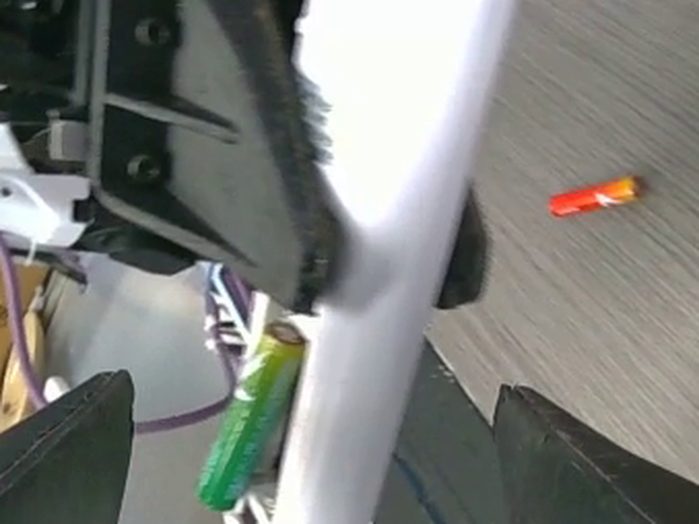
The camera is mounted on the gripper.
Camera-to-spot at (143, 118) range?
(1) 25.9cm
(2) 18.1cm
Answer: (2) 18.1cm
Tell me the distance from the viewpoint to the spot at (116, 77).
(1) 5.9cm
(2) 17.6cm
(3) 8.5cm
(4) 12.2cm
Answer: (2) 17.6cm
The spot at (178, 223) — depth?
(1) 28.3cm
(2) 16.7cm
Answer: (2) 16.7cm
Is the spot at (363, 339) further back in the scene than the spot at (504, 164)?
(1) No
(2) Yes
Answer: (1) No
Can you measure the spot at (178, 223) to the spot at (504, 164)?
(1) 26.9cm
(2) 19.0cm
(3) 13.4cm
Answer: (1) 26.9cm
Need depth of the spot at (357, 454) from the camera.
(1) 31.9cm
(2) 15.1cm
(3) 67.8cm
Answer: (2) 15.1cm
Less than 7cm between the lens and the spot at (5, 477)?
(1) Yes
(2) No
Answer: (2) No
